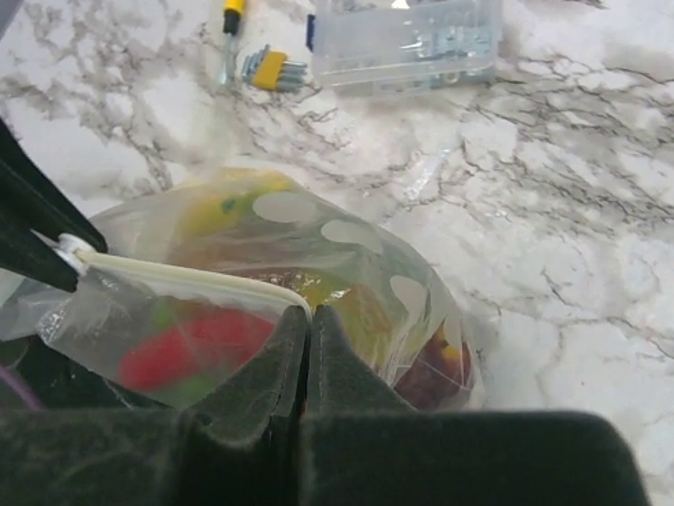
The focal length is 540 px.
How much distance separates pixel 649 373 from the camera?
33.4 centimetres

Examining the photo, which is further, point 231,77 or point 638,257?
point 231,77

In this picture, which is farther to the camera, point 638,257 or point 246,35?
point 246,35

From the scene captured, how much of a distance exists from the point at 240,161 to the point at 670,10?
1.106 feet

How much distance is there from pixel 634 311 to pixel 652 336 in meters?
0.018

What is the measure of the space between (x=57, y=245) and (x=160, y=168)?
32.6cm

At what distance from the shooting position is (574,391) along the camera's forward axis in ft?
1.142

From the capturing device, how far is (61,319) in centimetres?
21.0

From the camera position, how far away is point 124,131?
51.6 cm

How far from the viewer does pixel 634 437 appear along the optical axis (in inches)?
13.10

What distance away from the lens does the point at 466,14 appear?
1.236ft

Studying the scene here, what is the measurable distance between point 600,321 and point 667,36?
7.74 inches

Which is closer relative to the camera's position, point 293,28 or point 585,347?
point 585,347

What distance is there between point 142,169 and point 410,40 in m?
0.269

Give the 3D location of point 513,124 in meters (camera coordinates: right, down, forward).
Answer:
(0.127, -0.092, 0.386)

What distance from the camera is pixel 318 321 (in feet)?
0.424

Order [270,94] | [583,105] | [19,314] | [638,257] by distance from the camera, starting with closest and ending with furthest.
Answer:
[19,314], [638,257], [583,105], [270,94]

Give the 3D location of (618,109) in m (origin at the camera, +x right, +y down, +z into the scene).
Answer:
(0.190, -0.097, 0.362)

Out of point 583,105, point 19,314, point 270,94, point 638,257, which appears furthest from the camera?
point 270,94

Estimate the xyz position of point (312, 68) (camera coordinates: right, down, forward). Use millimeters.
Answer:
(-18, -139, 403)

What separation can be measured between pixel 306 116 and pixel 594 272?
9.87 inches

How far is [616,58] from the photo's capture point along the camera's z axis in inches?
14.44

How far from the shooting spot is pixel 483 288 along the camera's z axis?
1.239 feet
